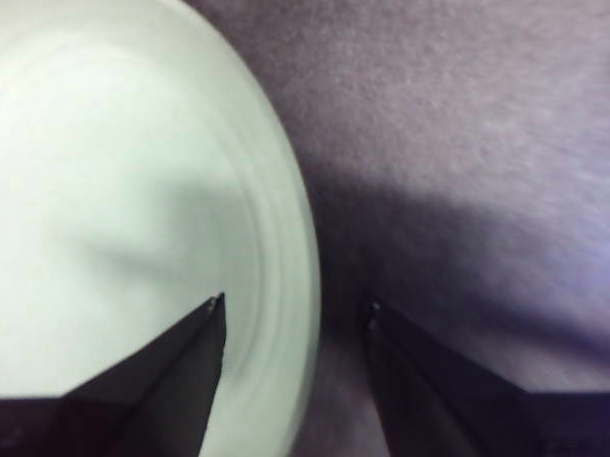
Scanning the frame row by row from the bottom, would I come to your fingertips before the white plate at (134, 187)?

Yes.

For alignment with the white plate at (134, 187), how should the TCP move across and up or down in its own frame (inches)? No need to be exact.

Shift 2 inches to the left and 1 inch up.

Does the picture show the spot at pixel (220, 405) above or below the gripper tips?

In the picture, the spot at pixel (220, 405) is below the gripper tips.

